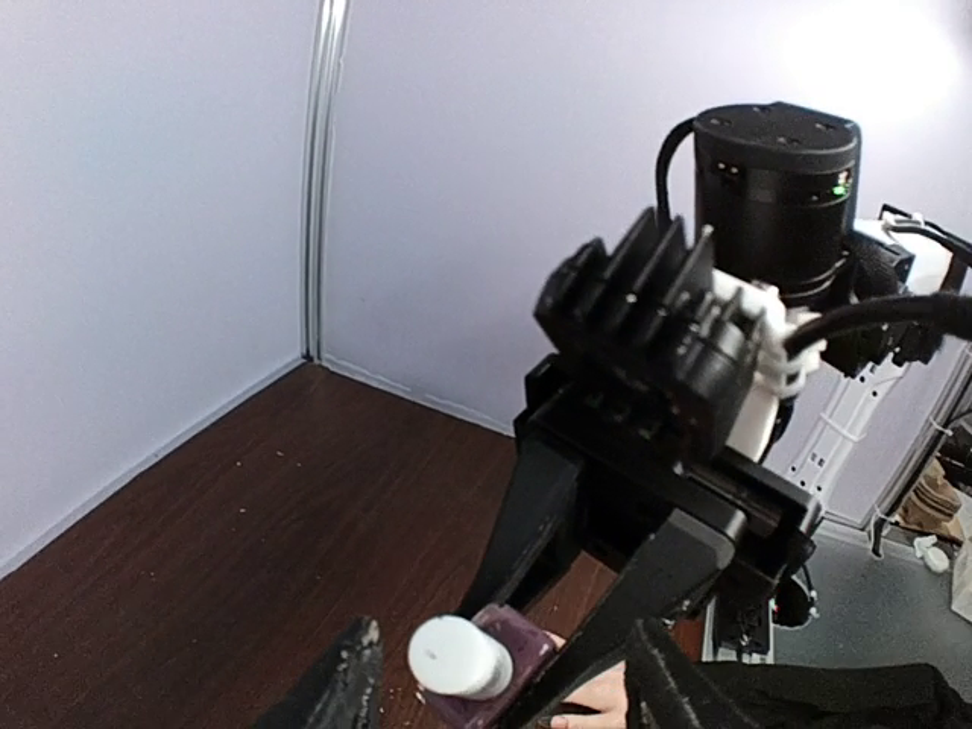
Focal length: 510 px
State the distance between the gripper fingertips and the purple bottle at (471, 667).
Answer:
About 1 centimetre straight-line.
